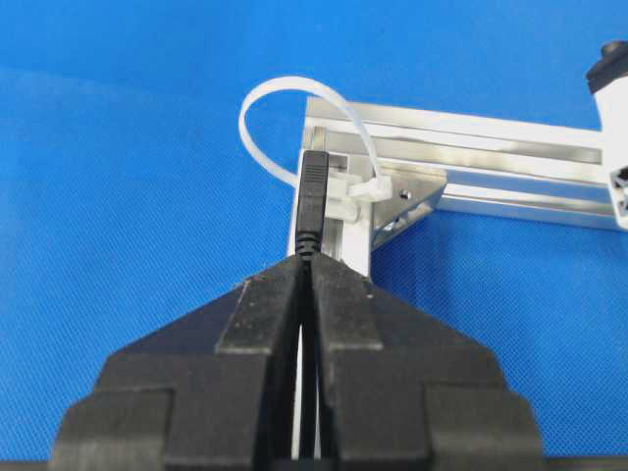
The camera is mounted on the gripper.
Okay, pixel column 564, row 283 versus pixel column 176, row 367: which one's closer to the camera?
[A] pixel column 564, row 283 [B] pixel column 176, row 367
[B]
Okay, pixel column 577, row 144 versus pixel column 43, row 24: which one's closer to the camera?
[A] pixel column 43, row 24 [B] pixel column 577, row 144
[B]
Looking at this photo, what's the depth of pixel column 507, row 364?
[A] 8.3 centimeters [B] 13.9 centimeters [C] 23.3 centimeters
[C]
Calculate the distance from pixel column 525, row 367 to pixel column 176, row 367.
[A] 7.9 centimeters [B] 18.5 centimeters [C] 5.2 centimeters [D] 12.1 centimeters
[B]
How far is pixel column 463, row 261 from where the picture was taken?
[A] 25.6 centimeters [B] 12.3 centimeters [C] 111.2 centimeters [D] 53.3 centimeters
[A]
